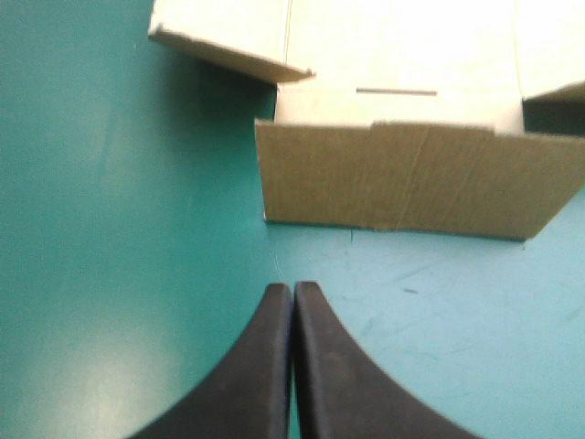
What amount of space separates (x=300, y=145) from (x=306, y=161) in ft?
0.05

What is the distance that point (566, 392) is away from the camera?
26.8 centimetres

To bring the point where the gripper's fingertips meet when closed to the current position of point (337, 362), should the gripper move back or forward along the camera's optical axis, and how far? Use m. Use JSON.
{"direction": "back", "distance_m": 0.041}

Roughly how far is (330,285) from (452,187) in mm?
100

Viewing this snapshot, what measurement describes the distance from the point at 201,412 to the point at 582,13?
1.322 ft

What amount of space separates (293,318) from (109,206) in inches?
10.08

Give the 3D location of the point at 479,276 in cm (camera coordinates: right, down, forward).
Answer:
(12.2, 5.1, 29.2)

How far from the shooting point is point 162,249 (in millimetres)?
308

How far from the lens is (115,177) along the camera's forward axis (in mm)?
326

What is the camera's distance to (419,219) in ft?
0.94

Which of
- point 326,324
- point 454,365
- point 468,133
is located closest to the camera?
point 326,324

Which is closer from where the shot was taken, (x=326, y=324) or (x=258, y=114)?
(x=326, y=324)

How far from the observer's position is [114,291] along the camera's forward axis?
300 millimetres

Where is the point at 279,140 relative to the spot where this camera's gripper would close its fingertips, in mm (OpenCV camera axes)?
(-6, -60, 105)

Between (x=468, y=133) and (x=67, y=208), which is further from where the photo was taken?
(x=67, y=208)

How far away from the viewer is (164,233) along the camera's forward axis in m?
0.31

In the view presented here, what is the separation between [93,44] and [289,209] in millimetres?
215

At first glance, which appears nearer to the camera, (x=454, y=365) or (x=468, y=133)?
(x=468, y=133)

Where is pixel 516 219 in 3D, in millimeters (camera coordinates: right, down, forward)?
(137, 13, 275)

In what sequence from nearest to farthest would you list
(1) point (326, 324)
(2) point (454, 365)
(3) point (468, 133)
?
(1) point (326, 324)
(3) point (468, 133)
(2) point (454, 365)

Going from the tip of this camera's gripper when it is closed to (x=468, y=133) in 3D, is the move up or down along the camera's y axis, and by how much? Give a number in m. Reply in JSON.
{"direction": "up", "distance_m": 0.061}

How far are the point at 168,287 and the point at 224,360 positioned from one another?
0.23 metres

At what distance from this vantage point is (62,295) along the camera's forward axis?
30.1 cm

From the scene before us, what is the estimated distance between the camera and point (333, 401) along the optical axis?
0.219 ft

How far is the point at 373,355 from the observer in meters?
0.28

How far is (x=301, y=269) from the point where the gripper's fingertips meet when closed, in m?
0.18

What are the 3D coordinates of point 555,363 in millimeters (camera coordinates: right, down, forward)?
(159, 100, 274)
